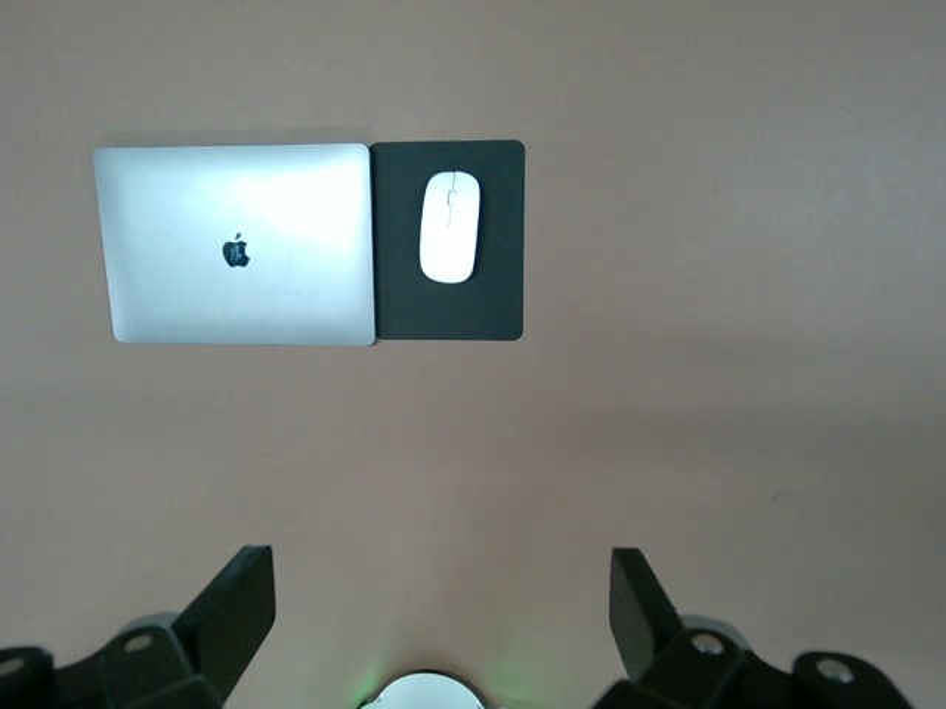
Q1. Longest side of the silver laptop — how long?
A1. Around 30.2 cm.

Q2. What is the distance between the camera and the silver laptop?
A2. Around 61.6 cm.

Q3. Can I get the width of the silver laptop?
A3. Around 20.8 cm.

